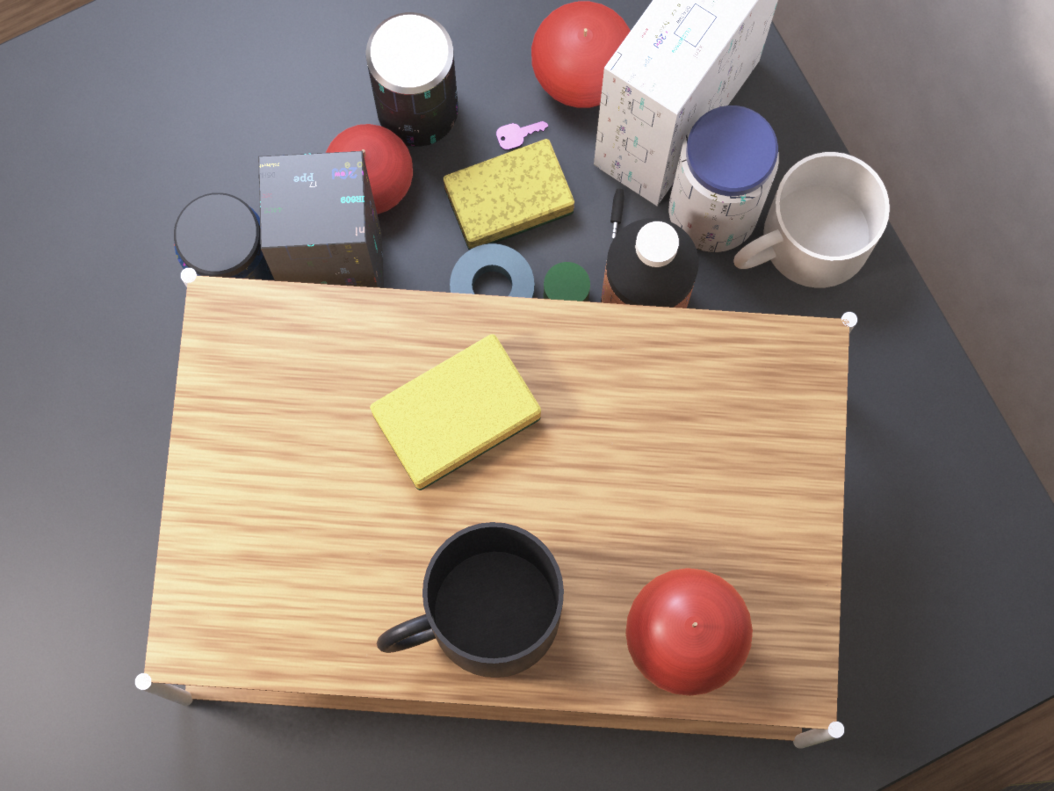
Input: I want to know how far the sponge at pixel [456, 411] is from the camera. (in feet) Return JSON.
Output: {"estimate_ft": 4.3}
Input: how far is it the box at pixel [673, 83] to the sponge at pixel [456, 411]
(in feet) Return JSON.
Output: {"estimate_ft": 0.9}
Input: Determine whether the point at [790, 39] or the point at [477, 634] is closer to the camera. Return JSON.
Output: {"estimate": "point at [477, 634]"}
